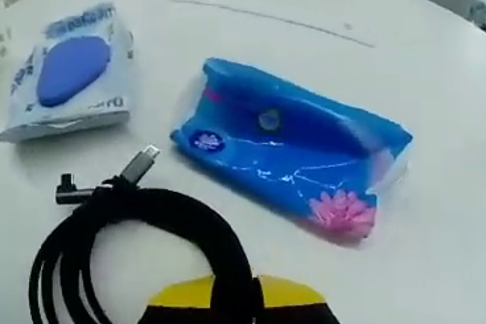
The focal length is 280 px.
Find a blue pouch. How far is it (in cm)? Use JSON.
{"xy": [314, 156], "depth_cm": 16.2}
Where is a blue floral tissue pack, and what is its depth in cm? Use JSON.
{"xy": [74, 81], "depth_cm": 20.2}
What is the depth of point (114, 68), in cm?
21.7
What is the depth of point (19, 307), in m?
0.102
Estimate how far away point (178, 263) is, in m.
0.132
